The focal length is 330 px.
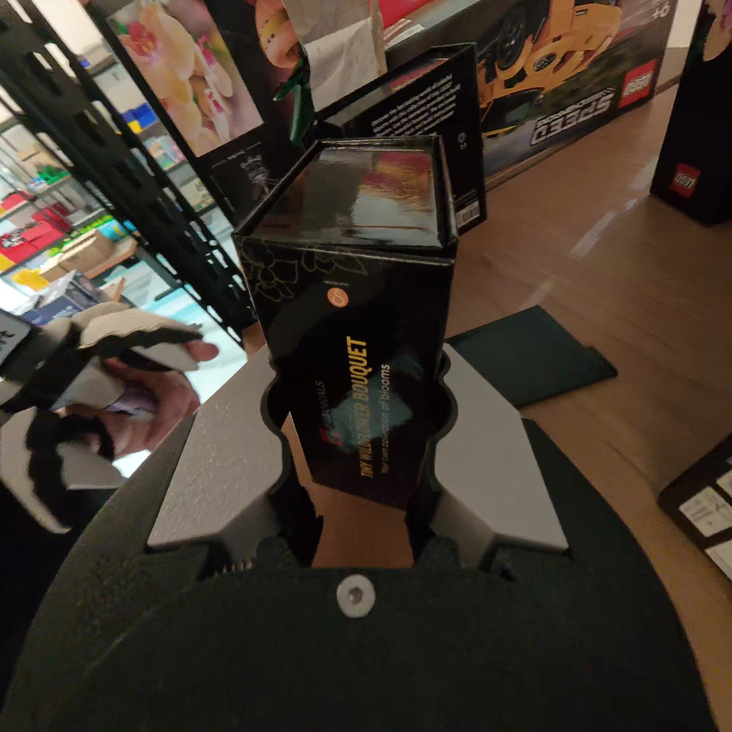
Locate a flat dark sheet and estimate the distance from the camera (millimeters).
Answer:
(531,353), 220 millimeters

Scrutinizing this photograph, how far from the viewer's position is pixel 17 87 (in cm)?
19.9

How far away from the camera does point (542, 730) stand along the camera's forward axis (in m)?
0.038

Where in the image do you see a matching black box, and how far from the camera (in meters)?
[430, 122], 0.252 meters

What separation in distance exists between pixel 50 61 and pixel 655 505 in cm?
41.7

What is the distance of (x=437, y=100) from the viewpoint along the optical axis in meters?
0.244

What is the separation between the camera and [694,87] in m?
0.212

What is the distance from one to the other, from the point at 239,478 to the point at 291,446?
17.5cm

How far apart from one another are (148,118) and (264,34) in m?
5.614

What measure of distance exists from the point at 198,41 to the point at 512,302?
0.952ft

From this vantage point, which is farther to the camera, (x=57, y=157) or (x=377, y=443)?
(x=57, y=157)

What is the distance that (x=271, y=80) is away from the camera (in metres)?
0.252

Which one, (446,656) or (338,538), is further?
(338,538)

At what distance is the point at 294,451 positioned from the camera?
0.777 feet

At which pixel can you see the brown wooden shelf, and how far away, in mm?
(602,319), 217 mm

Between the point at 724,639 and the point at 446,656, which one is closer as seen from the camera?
the point at 446,656

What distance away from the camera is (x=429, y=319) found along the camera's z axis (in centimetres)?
8.2

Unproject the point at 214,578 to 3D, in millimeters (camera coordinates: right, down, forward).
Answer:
(-24, 34, 50)

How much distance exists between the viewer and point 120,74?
166.51 inches

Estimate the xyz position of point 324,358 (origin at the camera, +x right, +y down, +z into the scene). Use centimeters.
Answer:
(-1.3, -0.2, 10.1)

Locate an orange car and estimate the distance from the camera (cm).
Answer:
[560, 67], 31.4 cm
